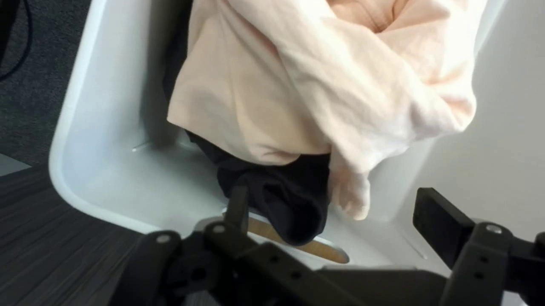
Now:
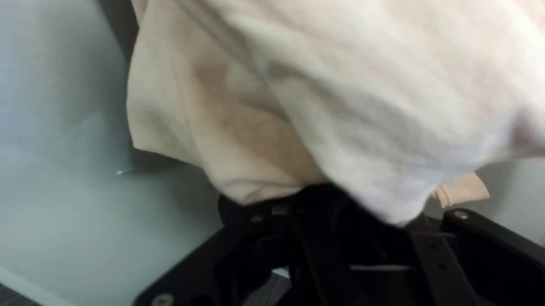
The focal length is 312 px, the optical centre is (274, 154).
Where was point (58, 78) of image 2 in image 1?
[125, 74]
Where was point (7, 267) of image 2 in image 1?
[106, 209]
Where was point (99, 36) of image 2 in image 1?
[148, 44]
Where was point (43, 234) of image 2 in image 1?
[112, 189]
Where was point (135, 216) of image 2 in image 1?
[161, 181]
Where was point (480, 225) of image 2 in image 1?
on the gripper
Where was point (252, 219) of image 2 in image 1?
on the gripper
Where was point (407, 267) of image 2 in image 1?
on the gripper
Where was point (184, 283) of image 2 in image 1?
on the gripper
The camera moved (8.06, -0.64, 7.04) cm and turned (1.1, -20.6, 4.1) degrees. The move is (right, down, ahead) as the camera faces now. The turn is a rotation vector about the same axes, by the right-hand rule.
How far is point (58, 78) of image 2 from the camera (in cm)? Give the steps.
In image 1: (125, 74)
Lens distortion: small
With the camera's turn undone = (125, 74) rotated by (-1.1, 20.6, -4.1) degrees = (243, 94)
Shift in x = 243 - 58 = 185 px
Pixels from centre = 243 - 274 = -31 px
Depth = (focal length · move right - pixels from centre · move ahead) / shift = (312 · 8.06 - (-31) · 7.04) / 185 = (2514.72 - (-218.24)) / 185 = 2732.96 / 185 = 14.8 cm
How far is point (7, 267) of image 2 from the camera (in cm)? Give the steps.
In image 1: (106, 209)
Lens distortion: small
With the camera's turn undone = (106, 209) rotated by (-1.1, 20.6, -4.1) degrees = (235, 216)
Shift in x = 235 - 7 = 228 px
Pixels from centre = 235 - 274 = -39 px
Depth = (focal length · move right - pixels from centre · move ahead) / shift = (312 · 8.06 - (-39) · 7.04) / 228 = (2514.72 - (-274.56)) / 228 = 2789.28 / 228 = 12.2 cm
